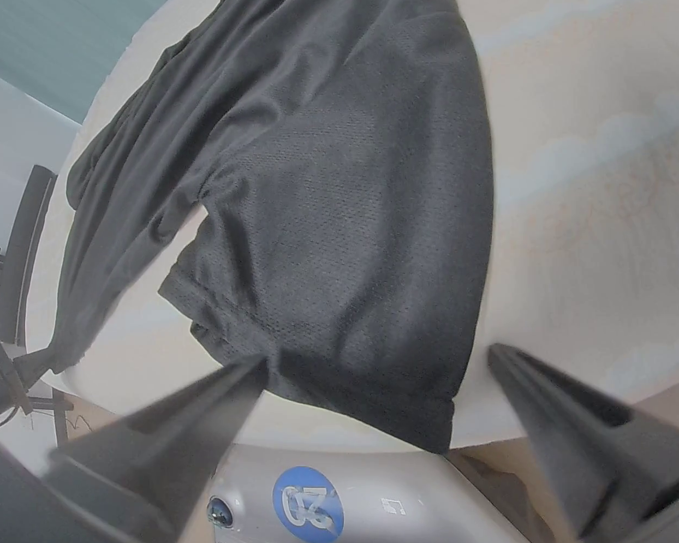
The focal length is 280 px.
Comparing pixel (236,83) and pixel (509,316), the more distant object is pixel (236,83).
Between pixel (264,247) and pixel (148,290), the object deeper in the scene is pixel (148,290).
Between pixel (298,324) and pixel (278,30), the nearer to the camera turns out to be pixel (298,324).
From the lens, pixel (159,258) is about one hundred seventy-nine millimetres away.
